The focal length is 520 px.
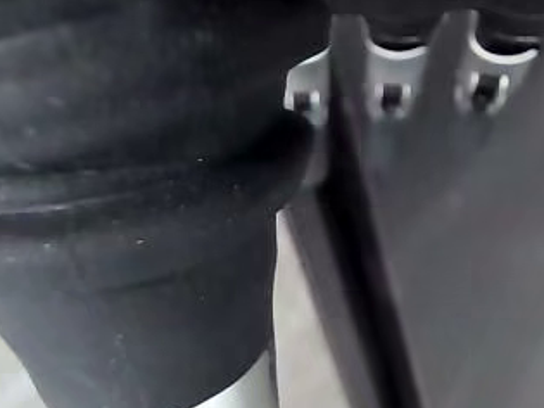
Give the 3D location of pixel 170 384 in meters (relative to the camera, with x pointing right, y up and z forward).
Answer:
(-0.012, -0.021, 0.063)

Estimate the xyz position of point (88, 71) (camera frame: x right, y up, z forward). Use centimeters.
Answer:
(-1.5, 1.1, 4.4)

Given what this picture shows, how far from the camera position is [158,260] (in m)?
0.054

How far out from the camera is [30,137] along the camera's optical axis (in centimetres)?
4.6

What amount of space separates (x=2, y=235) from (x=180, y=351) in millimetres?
22

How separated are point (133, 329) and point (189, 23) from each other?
3.2 cm

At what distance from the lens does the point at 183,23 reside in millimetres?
46

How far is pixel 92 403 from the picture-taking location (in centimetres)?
6.5

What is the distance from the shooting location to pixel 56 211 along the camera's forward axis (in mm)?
51

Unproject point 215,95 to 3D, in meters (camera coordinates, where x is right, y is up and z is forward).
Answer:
(-0.005, 0.010, 0.051)

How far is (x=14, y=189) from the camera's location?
1.99 inches

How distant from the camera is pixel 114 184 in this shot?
0.051m

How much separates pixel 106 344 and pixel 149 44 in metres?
0.033

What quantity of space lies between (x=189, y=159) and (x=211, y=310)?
0.018 metres

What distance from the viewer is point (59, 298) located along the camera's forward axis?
0.182 ft

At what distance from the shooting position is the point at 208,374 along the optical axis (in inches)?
2.55

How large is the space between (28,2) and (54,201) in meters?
0.018
